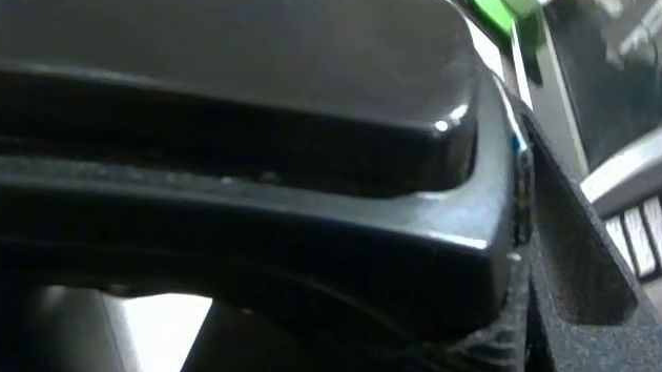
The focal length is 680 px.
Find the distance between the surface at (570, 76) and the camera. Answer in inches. 30.3
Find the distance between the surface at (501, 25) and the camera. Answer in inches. 35.6
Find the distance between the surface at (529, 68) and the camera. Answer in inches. 32.9
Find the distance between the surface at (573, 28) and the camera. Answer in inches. 31.7
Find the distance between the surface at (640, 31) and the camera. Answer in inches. 28.1
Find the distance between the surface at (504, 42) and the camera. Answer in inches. 35.7
